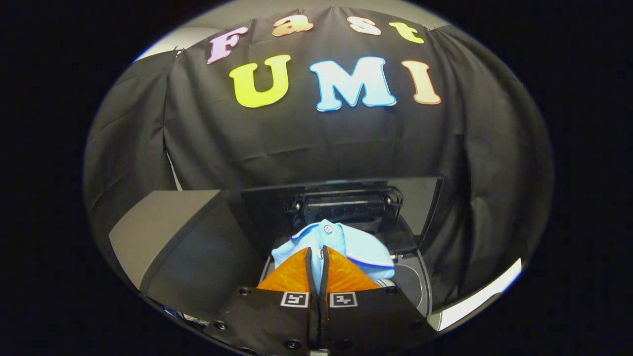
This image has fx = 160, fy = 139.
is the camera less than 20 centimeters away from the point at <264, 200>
No

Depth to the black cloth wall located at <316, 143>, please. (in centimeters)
73.2 centimeters

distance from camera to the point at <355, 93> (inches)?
23.7 inches

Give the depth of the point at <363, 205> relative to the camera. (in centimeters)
27.4 centimeters

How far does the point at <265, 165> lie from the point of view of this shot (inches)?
31.2 inches

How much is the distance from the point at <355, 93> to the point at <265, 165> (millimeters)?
596 millimeters

